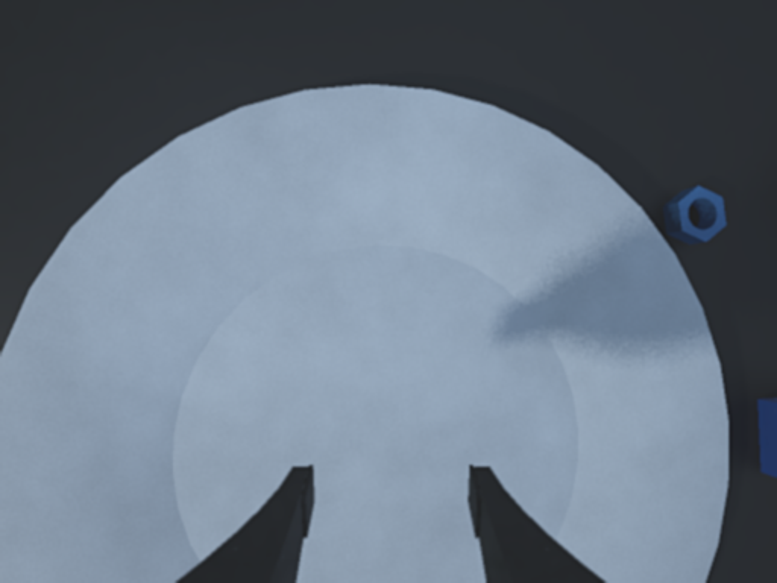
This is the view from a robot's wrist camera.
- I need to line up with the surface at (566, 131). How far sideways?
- Right: 0.070 metres.
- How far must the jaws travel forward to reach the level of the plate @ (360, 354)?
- About 0.070 metres.
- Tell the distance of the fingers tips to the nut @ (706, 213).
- About 0.175 metres.
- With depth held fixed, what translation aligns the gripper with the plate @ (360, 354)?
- Left: 0.011 metres and up: 0.006 metres.
